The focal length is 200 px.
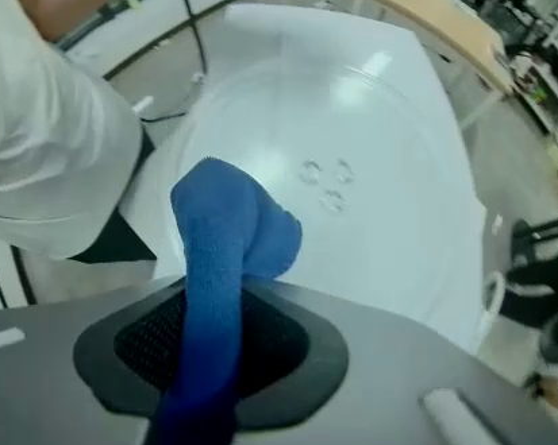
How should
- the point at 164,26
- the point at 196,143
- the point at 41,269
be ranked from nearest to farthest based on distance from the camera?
the point at 196,143 < the point at 41,269 < the point at 164,26

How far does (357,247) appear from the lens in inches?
6.29

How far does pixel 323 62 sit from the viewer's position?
0.186 meters

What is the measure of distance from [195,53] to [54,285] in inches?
87.22

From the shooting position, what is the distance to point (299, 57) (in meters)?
0.188

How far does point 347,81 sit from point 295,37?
0.096 metres

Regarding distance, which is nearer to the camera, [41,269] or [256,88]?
[256,88]

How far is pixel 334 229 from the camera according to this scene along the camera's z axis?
0.160 m

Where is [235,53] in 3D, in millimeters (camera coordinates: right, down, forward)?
(-39, -194, 180)

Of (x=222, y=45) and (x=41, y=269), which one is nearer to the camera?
(x=222, y=45)

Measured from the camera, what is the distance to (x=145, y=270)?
0.982m

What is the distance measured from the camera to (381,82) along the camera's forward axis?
0.178 meters

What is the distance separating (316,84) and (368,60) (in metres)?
0.095

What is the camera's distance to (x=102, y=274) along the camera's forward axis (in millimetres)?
941

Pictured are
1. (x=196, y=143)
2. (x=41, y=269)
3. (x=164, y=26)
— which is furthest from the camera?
(x=164, y=26)

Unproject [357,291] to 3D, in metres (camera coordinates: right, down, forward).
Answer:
(0.058, 0.051, 0.153)

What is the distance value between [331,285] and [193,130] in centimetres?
16.8

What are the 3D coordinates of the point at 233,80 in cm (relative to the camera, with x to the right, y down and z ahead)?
(-4.0, -14.2, 16.8)

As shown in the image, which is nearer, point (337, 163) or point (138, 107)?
point (337, 163)

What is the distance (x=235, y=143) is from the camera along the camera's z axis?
0.163 m

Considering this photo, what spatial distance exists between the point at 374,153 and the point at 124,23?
87.75 inches

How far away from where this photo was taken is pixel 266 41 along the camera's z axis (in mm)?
187

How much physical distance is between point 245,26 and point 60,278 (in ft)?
5.621
